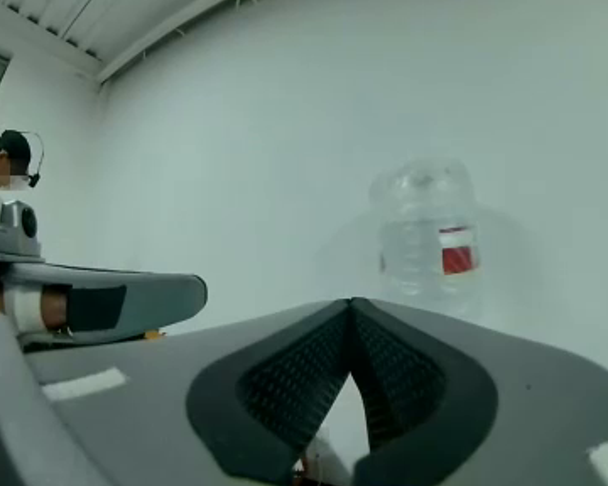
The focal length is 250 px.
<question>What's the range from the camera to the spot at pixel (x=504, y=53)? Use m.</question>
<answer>0.587</answer>
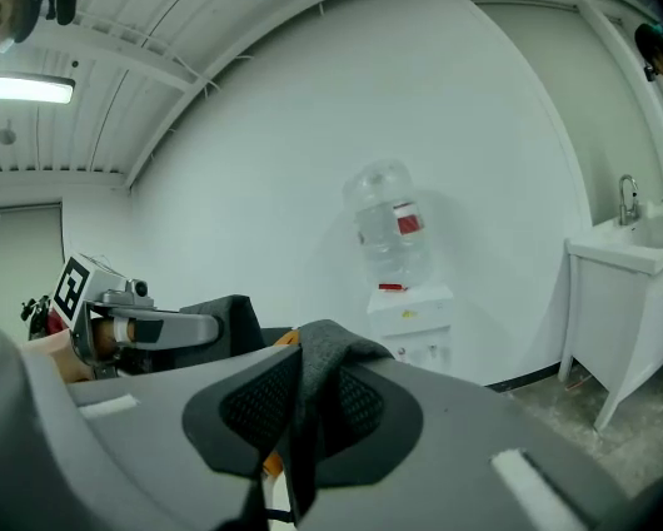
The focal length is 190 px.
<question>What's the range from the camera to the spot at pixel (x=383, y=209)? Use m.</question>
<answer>0.617</answer>
